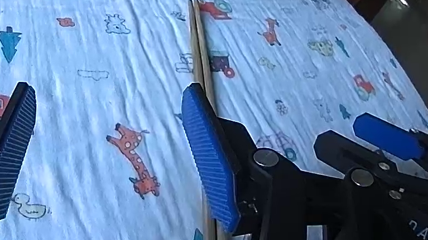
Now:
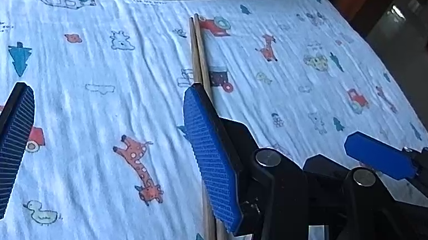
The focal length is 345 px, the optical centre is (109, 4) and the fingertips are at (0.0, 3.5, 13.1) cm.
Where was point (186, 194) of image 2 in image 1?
[184, 186]
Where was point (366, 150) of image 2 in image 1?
[375, 131]
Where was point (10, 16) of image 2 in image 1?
[0, 1]
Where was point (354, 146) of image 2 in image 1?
[362, 126]
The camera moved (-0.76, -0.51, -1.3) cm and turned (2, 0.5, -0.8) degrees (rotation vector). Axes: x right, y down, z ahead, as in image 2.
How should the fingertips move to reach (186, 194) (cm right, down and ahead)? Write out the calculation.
Match in image 1: (184, 186)
Lens distortion: too large to triangulate
Depth by eye ≈ 19.8 cm
Right of the camera ≈ 5.0 cm
Down from the camera ≈ 12.6 cm
From the fingertips = (right, down, depth) − fingertips = (5.0, 12.6, 19.8) − (0.0, 3.5, 13.1) = (5.0, 9.1, 6.7) cm
Would the fingertips close on that exact spot? no
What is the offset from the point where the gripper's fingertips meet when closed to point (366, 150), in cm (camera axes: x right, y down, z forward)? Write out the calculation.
Match in image 1: (375, 131)
Lens distortion: too large to triangulate
Depth by eye ≈ 16.9 cm
Right of the camera ≈ 17.5 cm
Down from the camera ≈ 10.0 cm
From the fingertips = (right, down, depth) − fingertips = (17.5, 10.0, 16.9) − (0.0, 3.5, 13.1) = (17.5, 6.5, 3.8) cm
Would the fingertips close on that exact spot? no
